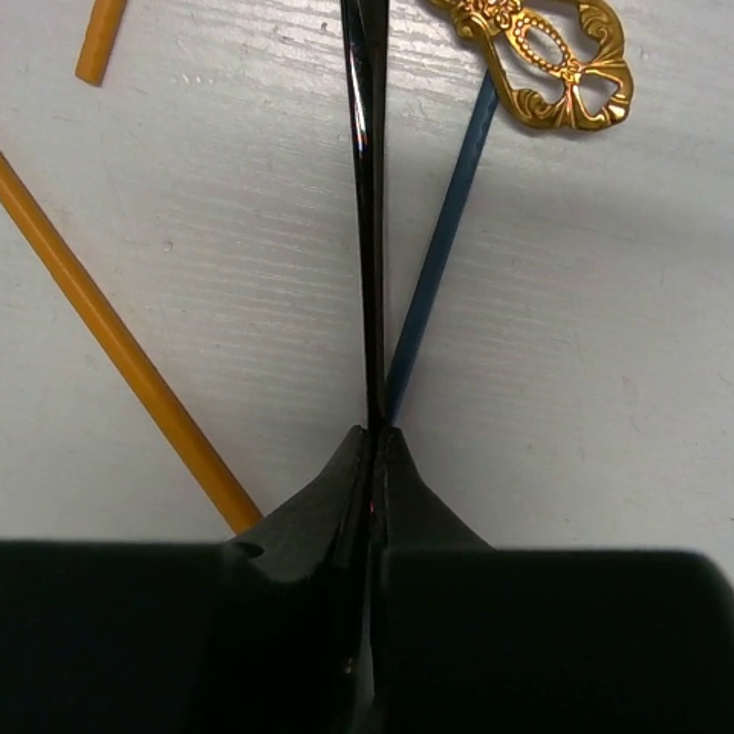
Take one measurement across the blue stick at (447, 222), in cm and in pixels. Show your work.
Real size ≈ 7.9 cm
Edges: (386, 412), (492, 85)
Size in the image = sqrt((492 - 386)^2 + (412 - 85)^2) = 344 px
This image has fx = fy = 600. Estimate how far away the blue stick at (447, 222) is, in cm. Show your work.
Depth = focal length * real size / size in the image = 600 * 7.9 / 344 = 13.8 cm
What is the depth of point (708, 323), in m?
0.14
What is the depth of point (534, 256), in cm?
13.8
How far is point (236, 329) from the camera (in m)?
0.15
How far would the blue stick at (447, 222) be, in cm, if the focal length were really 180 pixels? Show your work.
Depth = focal length * real size / size in the image = 180 * 7.9 / 344 = 4.1 cm
